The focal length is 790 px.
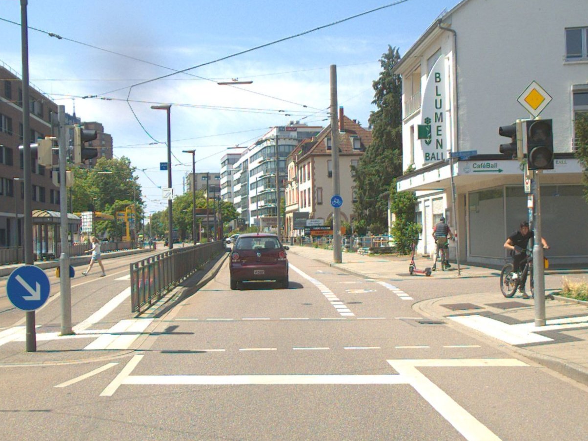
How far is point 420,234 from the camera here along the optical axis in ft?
134

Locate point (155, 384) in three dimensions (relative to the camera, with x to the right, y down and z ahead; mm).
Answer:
(-1427, 1617, 8097)

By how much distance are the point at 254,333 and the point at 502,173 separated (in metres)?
15.7

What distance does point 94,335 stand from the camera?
39.6ft

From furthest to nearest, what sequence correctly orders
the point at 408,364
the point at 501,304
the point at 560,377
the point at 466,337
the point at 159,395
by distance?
1. the point at 501,304
2. the point at 466,337
3. the point at 408,364
4. the point at 560,377
5. the point at 159,395

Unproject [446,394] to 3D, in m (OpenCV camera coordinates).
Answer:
(1.46, 1.60, 7.60)

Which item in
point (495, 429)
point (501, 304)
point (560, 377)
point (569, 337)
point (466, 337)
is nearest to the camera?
point (495, 429)

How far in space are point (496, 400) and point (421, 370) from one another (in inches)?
64.5

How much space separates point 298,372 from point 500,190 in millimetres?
26636

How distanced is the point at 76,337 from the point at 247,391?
5050 millimetres

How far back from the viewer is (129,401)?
720 cm

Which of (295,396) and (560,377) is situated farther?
(560,377)

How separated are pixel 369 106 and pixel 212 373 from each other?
2299 inches

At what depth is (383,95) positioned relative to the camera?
6638cm

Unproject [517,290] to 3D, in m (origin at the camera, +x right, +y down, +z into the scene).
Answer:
(4.71, 1.41, 16.71)

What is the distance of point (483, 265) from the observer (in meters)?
29.6

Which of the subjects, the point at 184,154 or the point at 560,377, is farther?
the point at 184,154

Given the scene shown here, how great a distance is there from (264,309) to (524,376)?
8.25m

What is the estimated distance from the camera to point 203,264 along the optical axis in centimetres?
3500

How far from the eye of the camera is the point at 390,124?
214 feet

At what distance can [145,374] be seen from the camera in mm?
8801

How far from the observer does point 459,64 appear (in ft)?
112

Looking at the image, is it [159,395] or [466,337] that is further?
[466,337]
